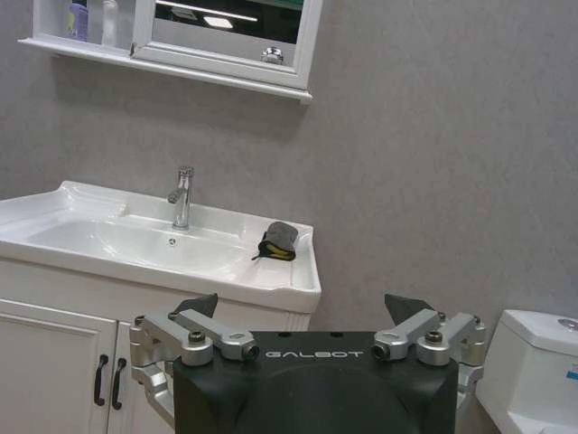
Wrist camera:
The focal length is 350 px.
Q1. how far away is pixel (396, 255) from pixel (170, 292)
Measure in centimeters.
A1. Approx. 74.1 cm.

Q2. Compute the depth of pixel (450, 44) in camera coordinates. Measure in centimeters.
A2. Approx. 100.7 cm.

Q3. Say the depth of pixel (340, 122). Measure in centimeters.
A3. Approx. 106.0 cm.

